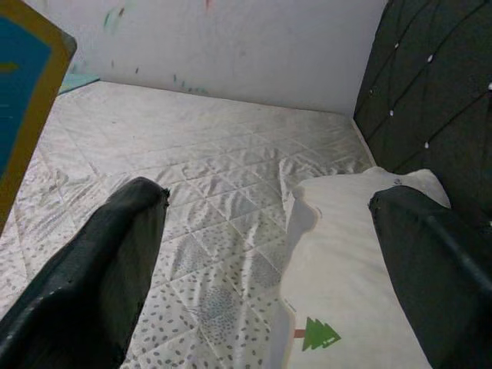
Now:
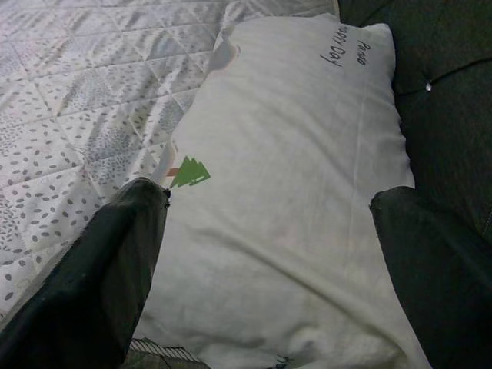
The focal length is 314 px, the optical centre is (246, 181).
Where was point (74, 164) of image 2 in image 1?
[191, 326]
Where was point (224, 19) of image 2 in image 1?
[280, 174]
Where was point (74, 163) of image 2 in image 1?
[192, 325]
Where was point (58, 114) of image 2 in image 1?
[171, 279]
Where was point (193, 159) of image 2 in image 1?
[317, 320]
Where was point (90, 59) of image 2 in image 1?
[186, 225]
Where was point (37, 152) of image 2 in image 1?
[160, 318]
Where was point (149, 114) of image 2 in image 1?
[242, 269]
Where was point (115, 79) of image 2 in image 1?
[209, 241]
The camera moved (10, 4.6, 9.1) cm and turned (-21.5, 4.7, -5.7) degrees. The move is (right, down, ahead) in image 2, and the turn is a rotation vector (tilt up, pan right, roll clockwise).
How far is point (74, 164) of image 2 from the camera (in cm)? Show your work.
Same point in image 1: (191, 326)
Lens distortion: small
Without the rotation = (191, 326) rotated by (21.5, -4.7, 5.7) degrees = (162, 194)
Disparity in x = 162 - 74 = 88 px
Pixels from centre = 162 - 246 = -84 px
Depth = (focal length × move right - pixels from centre × move ahead) / disparity = (314 × 10 - (-84) × 9.1) / 88 = (3140 - (-764.4)) / 88 = 3904.4 / 88 = 44.4 cm
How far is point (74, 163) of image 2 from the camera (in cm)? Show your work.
Same point in image 1: (192, 325)
Lens distortion: small
Without the rotation = (192, 325) rotated by (21.5, -4.7, 5.7) degrees = (163, 193)
Disparity in x = 163 - 74 = 89 px
Pixels from centre = 163 - 246 = -83 px
Depth = (focal length × move right - pixels from centre × move ahead) / disparity = (314 × 10 - (-83) × 9.1) / 89 = (3140 - (-755.3)) / 89 = 3895.3 / 89 = 43.8 cm
